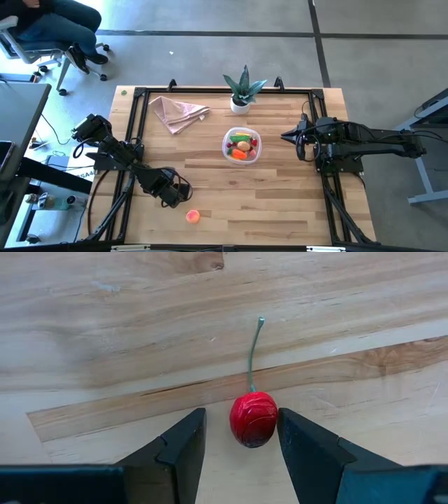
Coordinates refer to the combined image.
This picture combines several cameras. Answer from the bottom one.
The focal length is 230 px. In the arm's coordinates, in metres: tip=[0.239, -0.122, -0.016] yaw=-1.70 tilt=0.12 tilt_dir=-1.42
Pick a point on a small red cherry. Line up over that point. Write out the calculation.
Small red cherry: at (253, 419)
Where the gripper would land: (246, 419)
Offset right in the picture ≈ 0.001 m
Offset up in the picture ≈ 0.004 m
Picture right, in the arm's axes = (cos(yaw), sin(yaw)) = (cos(-1.70), sin(-1.70)) = (-0.129, -0.992)
Picture up, in the arm's axes = (-sin(yaw), cos(yaw)) = (0.992, -0.129)
Move = offset right * picture right + offset up * picture up = 0.001 * (-0.129, -0.992) + 0.004 * (0.992, -0.129) = (0.004, -0.002) m
Target = tip + move = (0.239, -0.122) + (0.004, -0.002) = (0.243, -0.124) m
Distance to move = sqrt(0.004^2 + (-0.002)^2) = 0.004 m
Lined up before the move (within 0.02 m)? 0.004 < 0.02, so yes
